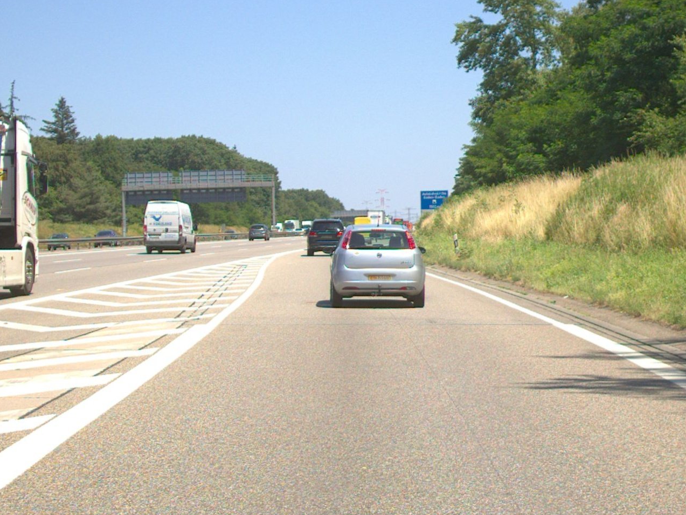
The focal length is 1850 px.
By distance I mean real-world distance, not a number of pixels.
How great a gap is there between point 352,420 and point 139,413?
1.83 metres

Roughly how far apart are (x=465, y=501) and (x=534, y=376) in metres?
8.52

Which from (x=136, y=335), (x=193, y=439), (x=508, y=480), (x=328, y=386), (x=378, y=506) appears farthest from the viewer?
(x=136, y=335)

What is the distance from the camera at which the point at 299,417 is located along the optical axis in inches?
577

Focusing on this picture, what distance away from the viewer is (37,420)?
14687mm

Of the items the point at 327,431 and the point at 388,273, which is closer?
the point at 327,431

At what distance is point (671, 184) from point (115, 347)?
24.3m

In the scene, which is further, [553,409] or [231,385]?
[231,385]

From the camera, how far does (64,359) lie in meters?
20.5

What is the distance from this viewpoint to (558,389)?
1693cm

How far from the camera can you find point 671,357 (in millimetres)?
20747

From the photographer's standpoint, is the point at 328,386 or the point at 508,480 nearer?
the point at 508,480

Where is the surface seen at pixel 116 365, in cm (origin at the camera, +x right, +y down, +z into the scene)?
(-241, 115, 1973)

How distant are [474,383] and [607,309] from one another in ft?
46.4

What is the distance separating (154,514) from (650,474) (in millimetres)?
3231

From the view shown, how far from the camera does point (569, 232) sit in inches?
2101

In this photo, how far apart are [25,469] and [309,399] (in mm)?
4936

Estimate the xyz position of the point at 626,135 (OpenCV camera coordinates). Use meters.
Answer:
(12.18, -5.20, 79.02)

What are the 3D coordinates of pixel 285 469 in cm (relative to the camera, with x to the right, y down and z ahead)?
(-36, 133, 1167)

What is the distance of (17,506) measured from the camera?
402 inches

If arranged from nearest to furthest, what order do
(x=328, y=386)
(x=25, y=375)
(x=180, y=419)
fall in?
1. (x=180, y=419)
2. (x=328, y=386)
3. (x=25, y=375)

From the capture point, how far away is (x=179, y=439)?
13.2m

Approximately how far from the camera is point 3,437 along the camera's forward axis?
1341 cm
